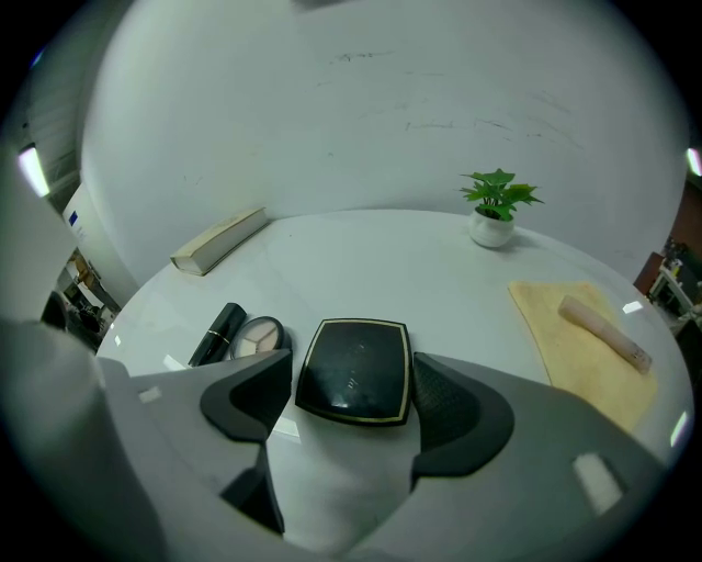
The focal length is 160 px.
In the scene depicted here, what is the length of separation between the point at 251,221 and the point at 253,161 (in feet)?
0.492

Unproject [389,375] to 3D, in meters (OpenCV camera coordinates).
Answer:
(0.022, 0.057, 0.085)

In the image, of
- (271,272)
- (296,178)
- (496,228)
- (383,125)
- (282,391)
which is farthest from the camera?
(296,178)

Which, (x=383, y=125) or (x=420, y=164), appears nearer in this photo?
(x=383, y=125)

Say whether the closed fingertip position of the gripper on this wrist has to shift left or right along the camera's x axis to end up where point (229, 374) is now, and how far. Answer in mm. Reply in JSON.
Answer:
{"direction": "left", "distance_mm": 40}

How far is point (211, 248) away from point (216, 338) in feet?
0.768

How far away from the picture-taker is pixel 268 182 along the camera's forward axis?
354 millimetres

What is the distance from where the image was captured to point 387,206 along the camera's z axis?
13.79 inches

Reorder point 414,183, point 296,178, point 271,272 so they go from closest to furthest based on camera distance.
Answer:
point 271,272, point 414,183, point 296,178

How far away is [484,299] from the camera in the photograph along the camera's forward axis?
0.132 metres

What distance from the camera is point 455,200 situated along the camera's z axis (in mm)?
307

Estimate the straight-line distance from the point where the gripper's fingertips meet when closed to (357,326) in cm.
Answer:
2.2

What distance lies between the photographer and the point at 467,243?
0.204m

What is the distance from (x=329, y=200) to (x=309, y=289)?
0.264m

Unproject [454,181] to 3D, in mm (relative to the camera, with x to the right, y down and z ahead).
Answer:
(215, -197, 284)

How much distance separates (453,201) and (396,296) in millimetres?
299

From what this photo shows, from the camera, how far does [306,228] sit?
32.6 centimetres

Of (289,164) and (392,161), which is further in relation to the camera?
(289,164)

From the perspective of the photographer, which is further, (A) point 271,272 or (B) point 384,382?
(A) point 271,272

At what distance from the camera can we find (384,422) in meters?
0.067

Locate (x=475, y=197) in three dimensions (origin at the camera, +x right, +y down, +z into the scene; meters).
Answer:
(0.149, -0.095, 0.160)

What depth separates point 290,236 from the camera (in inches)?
12.21

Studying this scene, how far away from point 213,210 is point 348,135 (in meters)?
0.475

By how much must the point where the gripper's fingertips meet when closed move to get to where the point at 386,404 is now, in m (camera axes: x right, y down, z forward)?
(0.026, 0.014, -0.033)

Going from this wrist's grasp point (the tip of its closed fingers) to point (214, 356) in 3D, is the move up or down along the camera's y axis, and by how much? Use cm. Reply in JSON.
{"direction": "down", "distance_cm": 1.9}

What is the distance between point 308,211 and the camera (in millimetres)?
390

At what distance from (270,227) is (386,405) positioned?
41.8cm
